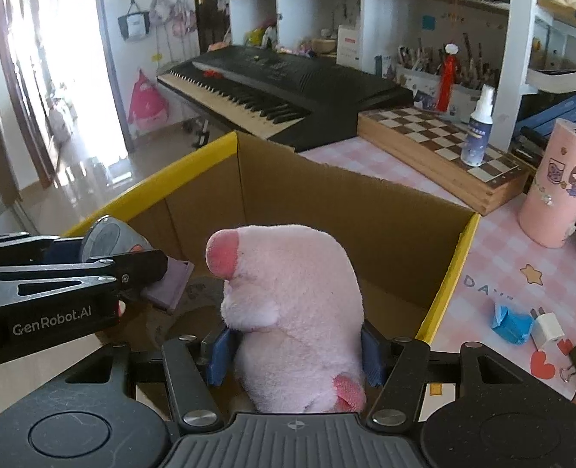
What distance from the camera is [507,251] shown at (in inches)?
12.99

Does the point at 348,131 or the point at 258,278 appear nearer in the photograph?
the point at 258,278

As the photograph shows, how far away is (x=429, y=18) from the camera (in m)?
0.690

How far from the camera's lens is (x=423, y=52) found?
27.17 inches

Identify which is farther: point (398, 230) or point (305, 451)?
point (398, 230)

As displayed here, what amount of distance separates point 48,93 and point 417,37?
2.686m

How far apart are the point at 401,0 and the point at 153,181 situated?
31.77 inches

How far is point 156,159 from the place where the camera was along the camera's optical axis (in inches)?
84.61

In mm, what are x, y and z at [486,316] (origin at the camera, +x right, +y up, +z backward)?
(194, -79, -264)

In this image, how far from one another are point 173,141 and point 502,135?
235.1 cm

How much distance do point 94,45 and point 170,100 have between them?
2.743 feet

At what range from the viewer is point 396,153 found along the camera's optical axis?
49.1 centimetres

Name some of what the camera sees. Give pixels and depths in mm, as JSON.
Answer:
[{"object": "pink plush pig", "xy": [295, 306], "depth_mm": 115}, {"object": "cardboard box", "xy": [349, 216], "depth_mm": 272}]

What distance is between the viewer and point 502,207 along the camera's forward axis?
39.8cm

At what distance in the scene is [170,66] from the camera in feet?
6.882

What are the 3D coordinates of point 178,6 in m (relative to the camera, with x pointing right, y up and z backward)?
(-0.812, 1.684, -1.831)

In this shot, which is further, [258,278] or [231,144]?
[231,144]

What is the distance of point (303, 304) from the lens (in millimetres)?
116
